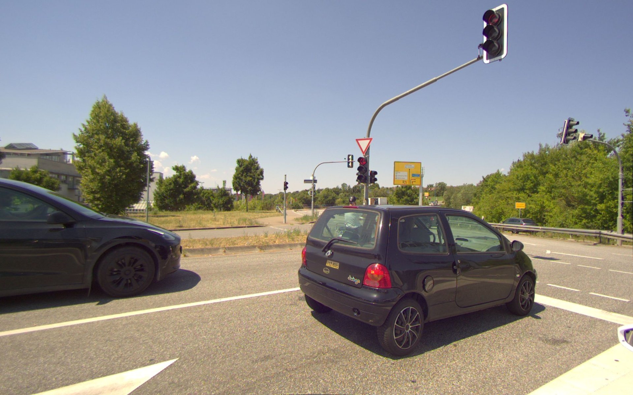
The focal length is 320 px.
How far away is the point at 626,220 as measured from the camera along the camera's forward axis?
82.7 ft

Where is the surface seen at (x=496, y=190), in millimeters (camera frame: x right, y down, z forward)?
(24171, -1204, 44144)

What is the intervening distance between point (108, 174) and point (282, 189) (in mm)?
12025

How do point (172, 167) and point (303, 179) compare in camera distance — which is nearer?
point (303, 179)

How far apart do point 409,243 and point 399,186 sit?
5955cm

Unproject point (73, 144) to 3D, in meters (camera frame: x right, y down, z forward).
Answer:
(-17.30, -3.78, 22.82)

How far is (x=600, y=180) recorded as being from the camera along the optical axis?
2529cm

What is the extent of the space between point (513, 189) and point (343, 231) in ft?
146

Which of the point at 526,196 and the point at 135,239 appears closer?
the point at 135,239

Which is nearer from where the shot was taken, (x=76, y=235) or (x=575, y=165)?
(x=76, y=235)

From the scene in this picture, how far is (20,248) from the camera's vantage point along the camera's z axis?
403 cm

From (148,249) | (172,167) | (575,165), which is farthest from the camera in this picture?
(172,167)

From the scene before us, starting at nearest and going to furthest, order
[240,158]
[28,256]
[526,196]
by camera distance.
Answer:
[28,256] < [526,196] < [240,158]

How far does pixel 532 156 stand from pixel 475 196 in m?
26.7

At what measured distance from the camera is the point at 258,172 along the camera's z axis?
45842 mm

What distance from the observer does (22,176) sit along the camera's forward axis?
32329 mm

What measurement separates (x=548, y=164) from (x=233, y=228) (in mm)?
37652

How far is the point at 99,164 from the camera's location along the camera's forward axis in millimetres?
22621

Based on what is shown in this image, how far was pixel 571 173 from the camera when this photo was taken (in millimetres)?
32186

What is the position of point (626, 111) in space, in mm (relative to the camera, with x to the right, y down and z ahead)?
(24145, -6700, 25488)

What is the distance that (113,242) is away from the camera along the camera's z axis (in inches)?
185

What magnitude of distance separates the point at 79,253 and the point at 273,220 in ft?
62.0

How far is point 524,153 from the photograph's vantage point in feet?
146
